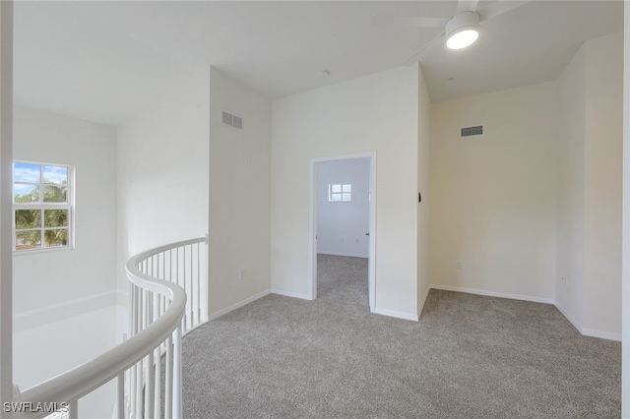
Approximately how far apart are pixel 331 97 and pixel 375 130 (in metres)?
0.86

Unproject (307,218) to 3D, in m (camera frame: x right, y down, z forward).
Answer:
(-0.11, 0.14, 3.74)

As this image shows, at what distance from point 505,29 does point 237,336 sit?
13.5ft

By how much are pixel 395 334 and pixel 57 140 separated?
5780 mm

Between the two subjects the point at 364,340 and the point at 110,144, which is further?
the point at 110,144

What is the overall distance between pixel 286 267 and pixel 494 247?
10.6 ft

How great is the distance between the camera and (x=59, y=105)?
12.5 feet

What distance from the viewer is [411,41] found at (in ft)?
8.56

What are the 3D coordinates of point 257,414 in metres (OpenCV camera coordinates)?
(-0.39, 1.38, 1.67)

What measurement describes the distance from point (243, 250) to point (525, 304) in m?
4.02

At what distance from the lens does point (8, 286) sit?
0.47 metres

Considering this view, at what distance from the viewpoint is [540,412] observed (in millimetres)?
1671

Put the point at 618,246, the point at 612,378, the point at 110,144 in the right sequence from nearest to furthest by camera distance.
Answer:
1. the point at 612,378
2. the point at 618,246
3. the point at 110,144

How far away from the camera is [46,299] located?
3.86 m

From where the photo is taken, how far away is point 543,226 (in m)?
3.55

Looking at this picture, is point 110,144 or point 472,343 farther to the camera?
point 110,144

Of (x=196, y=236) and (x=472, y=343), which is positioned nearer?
(x=472, y=343)

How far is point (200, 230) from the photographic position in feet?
10.3

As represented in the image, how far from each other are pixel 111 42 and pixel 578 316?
20.0 feet

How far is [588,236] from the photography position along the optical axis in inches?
105

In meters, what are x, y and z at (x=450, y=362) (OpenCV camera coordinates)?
(1.19, 1.35, 2.19)

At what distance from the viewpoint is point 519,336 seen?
8.59 ft

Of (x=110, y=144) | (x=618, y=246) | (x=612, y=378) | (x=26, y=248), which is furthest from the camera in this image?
(x=110, y=144)
